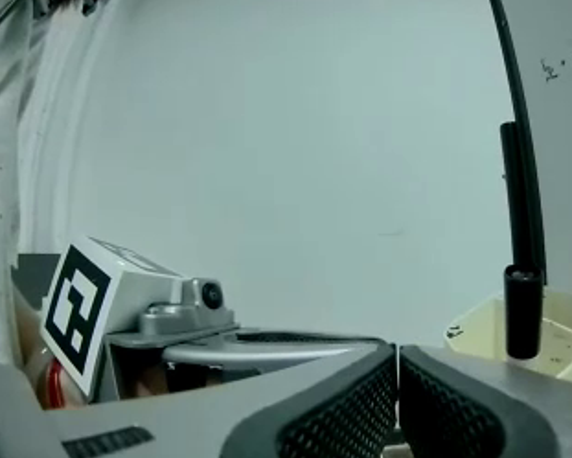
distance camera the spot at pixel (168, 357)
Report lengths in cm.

14.0

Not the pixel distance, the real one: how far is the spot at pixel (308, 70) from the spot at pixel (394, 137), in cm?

61.2

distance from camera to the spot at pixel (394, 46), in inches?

50.6

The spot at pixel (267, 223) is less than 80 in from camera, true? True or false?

True

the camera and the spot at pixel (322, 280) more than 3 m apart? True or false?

False

